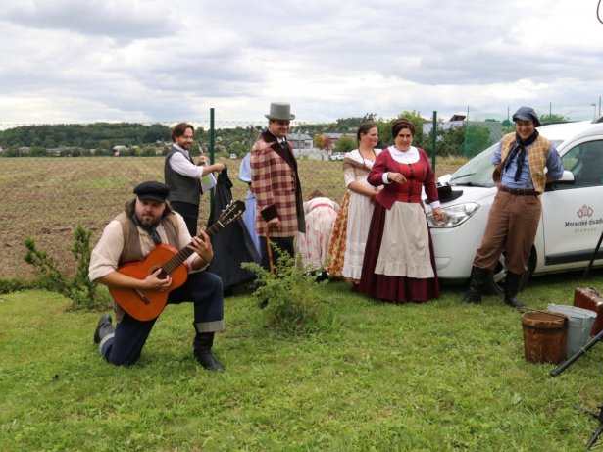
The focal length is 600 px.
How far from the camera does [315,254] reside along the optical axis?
713 centimetres

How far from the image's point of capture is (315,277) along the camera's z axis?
526 centimetres

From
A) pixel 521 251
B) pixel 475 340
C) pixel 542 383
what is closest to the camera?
pixel 542 383

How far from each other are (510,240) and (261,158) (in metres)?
2.57

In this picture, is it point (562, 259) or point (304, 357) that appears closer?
point (304, 357)

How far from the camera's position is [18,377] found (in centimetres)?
441

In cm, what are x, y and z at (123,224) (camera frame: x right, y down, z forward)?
(-127, -1, 428)

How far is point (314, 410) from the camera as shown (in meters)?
3.76

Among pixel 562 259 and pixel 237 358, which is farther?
pixel 562 259

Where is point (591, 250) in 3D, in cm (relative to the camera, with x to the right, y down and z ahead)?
(322, 27, 675)

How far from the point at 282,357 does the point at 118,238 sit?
5.07 feet

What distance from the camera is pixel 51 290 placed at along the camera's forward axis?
20.7ft

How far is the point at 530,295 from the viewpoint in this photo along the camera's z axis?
6589mm

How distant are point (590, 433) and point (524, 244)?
272 centimetres

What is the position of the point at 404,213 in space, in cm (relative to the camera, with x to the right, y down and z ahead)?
(104, -13, 612)

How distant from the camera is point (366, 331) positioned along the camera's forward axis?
529cm

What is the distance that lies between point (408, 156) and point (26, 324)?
4183 mm

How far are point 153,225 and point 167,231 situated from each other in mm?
115

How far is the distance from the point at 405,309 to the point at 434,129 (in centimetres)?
476

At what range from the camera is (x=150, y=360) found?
4663 mm

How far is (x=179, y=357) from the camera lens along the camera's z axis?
469cm

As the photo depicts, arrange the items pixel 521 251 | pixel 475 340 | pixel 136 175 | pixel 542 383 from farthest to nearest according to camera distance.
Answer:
pixel 136 175 > pixel 521 251 > pixel 475 340 > pixel 542 383

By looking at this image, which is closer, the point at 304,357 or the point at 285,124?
the point at 304,357
